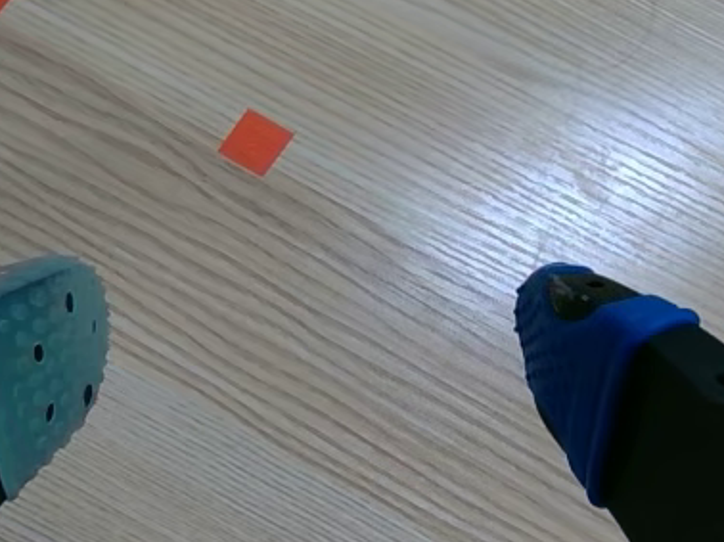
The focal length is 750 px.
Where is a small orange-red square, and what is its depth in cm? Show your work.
Pixel: (257, 140)
Opposite edges: (241, 165), (269, 122)
Span in pixels = √((269 - 241)² + (165 - 122)²) = 51 px
Physical span ≈ 1.9 cm
Depth = focal length · physical span / span in pixels = 750 · 1.9 / 51 = 27.9 cm
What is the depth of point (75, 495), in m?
0.23
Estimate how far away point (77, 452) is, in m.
0.24
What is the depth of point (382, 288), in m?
0.26
